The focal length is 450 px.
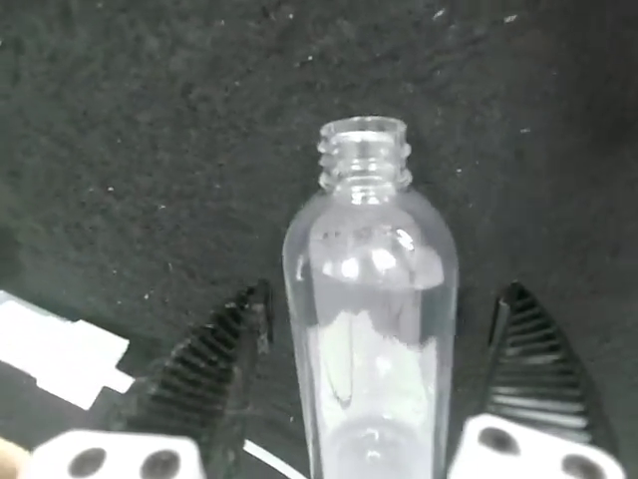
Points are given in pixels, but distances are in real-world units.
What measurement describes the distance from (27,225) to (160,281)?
41 mm

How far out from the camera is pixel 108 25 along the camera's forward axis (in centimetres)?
10.8

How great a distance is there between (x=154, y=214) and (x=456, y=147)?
86 mm

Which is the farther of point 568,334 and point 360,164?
point 568,334

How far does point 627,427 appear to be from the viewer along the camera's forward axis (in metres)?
0.163

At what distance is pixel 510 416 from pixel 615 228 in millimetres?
79

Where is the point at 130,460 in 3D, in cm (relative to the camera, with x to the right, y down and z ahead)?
(-2.9, 3.6, 7.2)

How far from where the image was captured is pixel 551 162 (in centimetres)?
12.1

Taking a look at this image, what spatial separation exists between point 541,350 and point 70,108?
126mm

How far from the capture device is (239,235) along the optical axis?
0.132 meters

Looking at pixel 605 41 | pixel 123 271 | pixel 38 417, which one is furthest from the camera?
pixel 38 417

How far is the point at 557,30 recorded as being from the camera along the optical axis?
10.7 cm

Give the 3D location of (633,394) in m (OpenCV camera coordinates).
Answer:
(0.111, 0.056, 0.156)

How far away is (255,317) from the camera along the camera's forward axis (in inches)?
4.48

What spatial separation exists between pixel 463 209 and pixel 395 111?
3.4 cm

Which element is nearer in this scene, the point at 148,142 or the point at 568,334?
the point at 148,142

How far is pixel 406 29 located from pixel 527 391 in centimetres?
8.3

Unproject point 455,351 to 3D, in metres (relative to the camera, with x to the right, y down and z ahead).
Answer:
(0.047, 0.039, 0.150)

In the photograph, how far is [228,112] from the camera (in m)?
0.117

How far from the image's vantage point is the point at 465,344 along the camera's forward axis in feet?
0.487

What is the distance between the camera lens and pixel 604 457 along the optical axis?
2.76 inches

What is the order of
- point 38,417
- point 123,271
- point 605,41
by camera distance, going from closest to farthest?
point 605,41
point 123,271
point 38,417

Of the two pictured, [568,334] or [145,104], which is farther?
[568,334]
